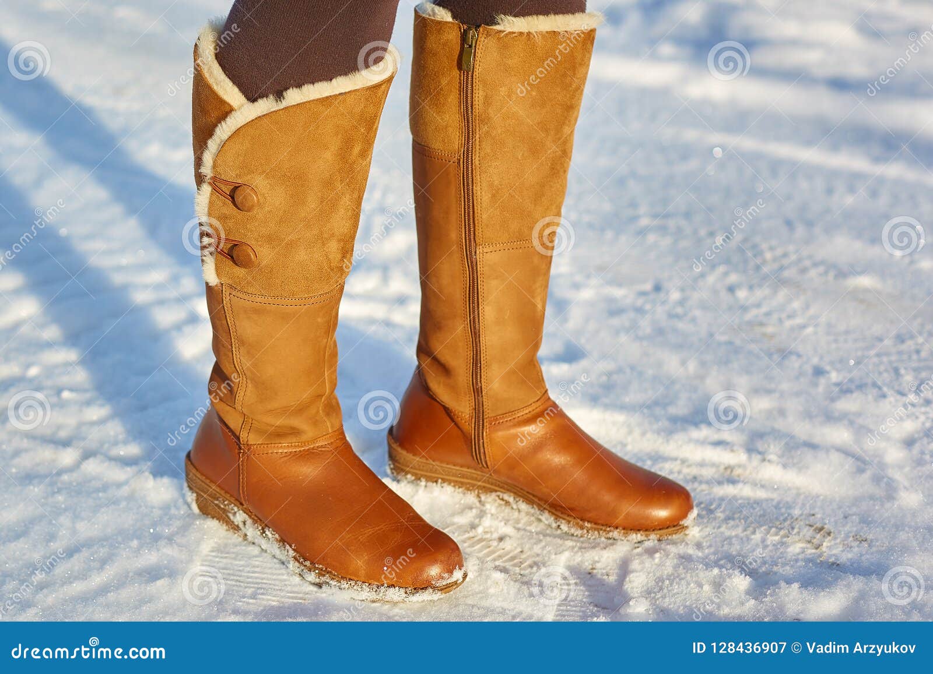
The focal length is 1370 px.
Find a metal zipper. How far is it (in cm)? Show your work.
Position in the image: (471, 231)
Edges: (467, 26), (479, 462)
Size in pixels = √((479 - 467)² + (462 - 26)²) = 436 px
Real size ≈ 33.5 cm
Distance from the camera = focal length × real size / size in pixels = 1370 × 33.5 / 436 = 105.3 cm
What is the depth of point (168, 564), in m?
1.042
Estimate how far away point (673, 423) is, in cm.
129.3
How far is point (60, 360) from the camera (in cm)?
134.4
